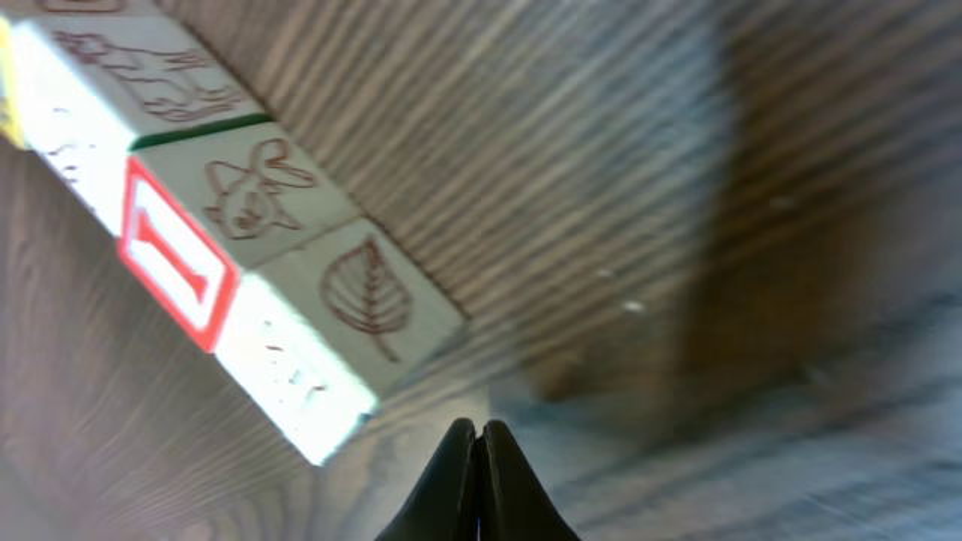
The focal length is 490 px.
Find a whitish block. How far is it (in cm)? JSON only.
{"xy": [125, 87], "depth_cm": 8.9}
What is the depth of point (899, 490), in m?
0.072
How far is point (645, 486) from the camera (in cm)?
9.6
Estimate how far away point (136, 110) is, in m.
0.087
